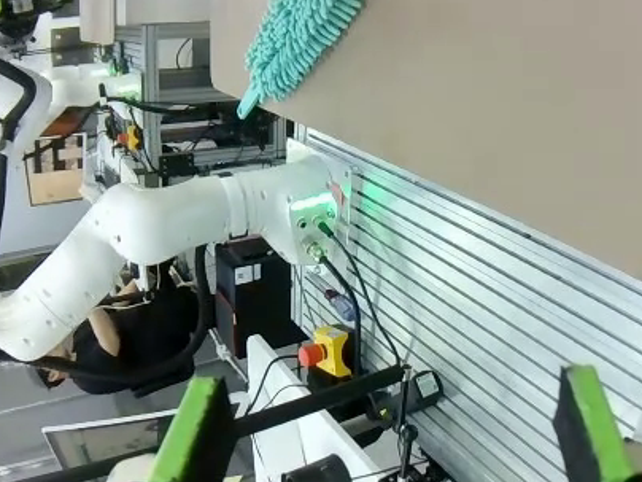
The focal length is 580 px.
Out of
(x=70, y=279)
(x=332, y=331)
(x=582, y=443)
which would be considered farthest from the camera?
(x=332, y=331)

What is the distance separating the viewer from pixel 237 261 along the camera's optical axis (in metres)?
1.491

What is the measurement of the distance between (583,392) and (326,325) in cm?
102.0

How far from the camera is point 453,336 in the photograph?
2.582ft

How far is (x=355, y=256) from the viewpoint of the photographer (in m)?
0.973

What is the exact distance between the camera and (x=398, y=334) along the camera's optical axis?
2.975 feet

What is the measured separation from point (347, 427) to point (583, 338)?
20.37 inches

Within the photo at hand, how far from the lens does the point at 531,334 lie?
658 mm

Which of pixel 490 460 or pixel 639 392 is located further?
pixel 490 460

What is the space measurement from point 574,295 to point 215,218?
56.4 cm

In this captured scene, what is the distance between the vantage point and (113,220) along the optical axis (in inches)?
32.88

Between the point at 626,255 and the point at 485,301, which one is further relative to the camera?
the point at 485,301

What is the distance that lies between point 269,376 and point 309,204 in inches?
16.58

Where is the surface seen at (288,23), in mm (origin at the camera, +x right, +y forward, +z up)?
(-43, 674, 268)

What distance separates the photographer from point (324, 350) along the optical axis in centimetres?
102.2

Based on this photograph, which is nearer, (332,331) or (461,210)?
(461,210)

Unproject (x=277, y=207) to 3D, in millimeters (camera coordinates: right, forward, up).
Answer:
(-74, 965, 56)

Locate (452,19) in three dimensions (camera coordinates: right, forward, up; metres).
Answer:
(0.117, 0.489, 0.203)

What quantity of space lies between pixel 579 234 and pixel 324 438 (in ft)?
2.301

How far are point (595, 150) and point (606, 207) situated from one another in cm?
4.3

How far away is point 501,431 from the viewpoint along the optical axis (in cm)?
73.0

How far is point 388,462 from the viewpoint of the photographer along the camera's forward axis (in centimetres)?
90.8

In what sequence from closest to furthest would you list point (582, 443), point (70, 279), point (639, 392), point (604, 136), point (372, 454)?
point (582, 443)
point (604, 136)
point (639, 392)
point (70, 279)
point (372, 454)
